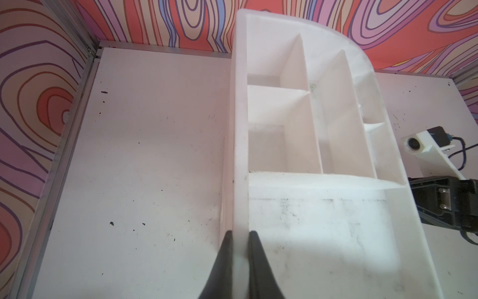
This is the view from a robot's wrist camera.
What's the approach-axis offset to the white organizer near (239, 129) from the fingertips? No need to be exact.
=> About 0.04 m.
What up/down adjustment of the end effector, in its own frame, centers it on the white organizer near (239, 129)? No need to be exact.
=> Up by 0.05 m.
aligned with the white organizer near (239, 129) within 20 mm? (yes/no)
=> No.
